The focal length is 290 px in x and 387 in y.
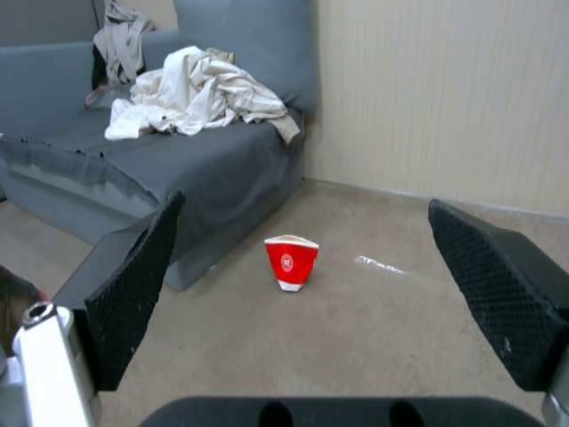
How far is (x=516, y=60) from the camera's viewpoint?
2.871ft

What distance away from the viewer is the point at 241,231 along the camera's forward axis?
995 mm

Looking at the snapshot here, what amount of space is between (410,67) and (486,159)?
13.91 inches

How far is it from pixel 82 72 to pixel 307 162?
130.3 centimetres

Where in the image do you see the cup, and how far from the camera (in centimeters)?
[290, 262], 78.3 centimeters

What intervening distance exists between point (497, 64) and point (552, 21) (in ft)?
0.444

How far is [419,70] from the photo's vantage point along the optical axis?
1.009m

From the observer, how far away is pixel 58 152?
96.0 cm

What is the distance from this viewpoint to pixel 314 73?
1.146 m

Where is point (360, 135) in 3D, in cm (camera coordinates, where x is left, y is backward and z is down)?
(-30.7, -118.0, -24.3)

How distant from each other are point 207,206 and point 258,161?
0.234 m

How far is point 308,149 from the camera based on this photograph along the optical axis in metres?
1.315

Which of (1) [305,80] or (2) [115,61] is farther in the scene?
(2) [115,61]

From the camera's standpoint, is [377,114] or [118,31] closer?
[377,114]

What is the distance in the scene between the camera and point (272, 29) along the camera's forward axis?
3.546ft

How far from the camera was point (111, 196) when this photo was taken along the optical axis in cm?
83.0

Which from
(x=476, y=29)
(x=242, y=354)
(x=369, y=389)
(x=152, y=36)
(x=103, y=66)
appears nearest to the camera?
(x=369, y=389)

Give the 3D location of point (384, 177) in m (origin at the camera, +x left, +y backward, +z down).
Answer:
(-0.404, -1.182, -0.115)
